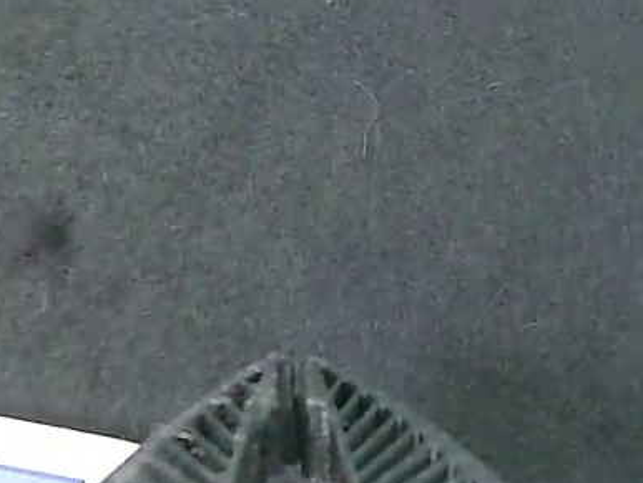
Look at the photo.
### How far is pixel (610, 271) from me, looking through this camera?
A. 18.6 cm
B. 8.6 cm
A. 18.6 cm

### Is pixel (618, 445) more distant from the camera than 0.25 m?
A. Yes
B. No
B. No

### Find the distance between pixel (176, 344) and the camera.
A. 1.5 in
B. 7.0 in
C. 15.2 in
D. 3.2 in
B. 7.0 in

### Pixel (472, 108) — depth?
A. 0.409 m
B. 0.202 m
B. 0.202 m

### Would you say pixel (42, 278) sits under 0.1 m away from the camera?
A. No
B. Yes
A. No

